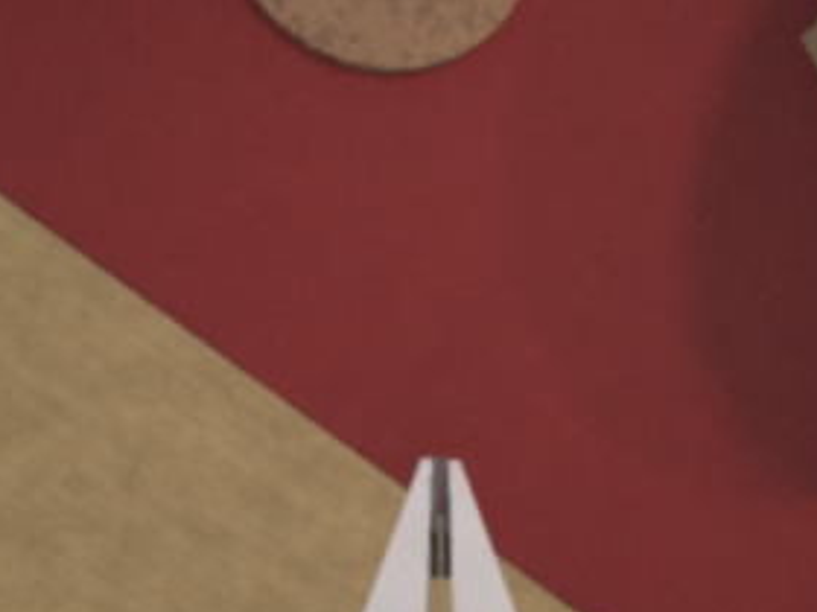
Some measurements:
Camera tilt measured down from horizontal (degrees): 79
